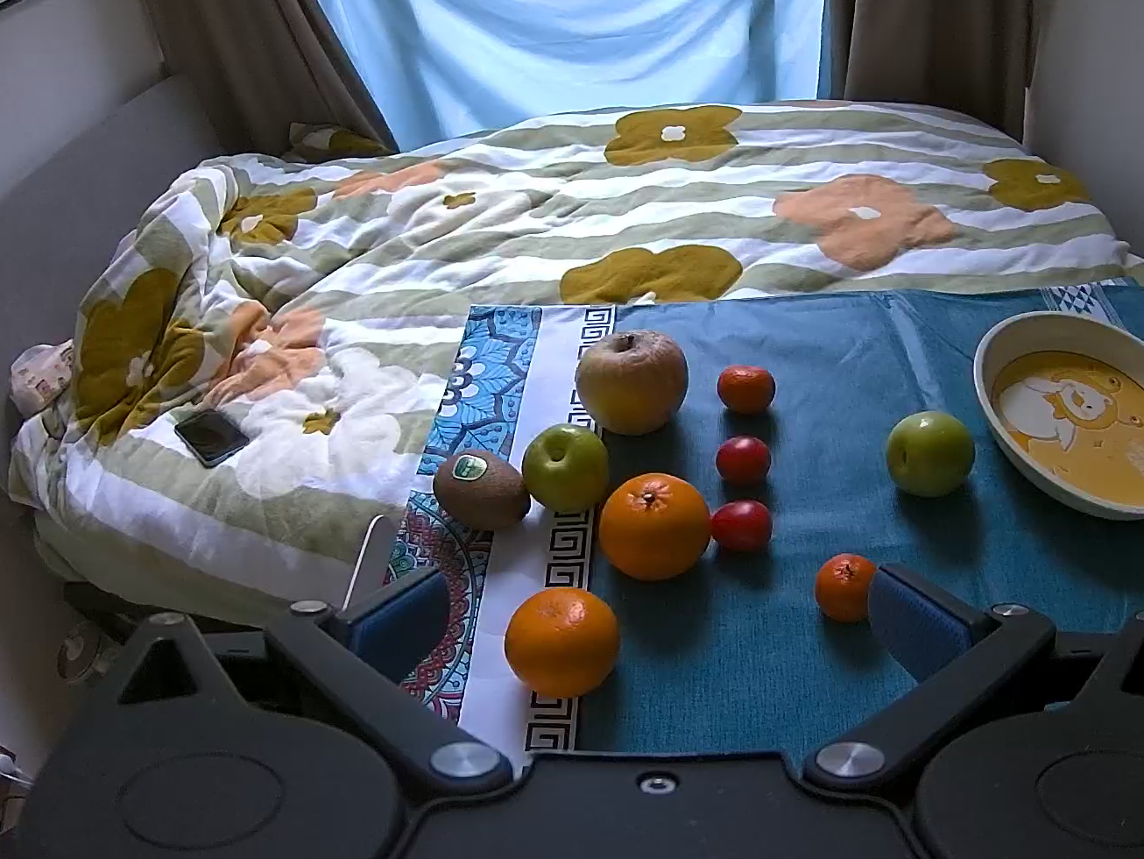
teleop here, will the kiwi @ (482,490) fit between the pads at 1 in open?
nope
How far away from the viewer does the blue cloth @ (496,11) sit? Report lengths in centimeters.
138.4 cm, roughly.
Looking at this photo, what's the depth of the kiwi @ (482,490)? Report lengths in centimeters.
Estimated at 37.8 cm.
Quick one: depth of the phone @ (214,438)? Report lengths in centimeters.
I'd estimate 75.6 cm.
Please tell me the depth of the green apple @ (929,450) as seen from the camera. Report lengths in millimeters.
I'd say 357 mm.
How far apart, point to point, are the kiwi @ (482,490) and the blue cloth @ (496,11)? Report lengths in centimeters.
They're about 151.0 cm apart.
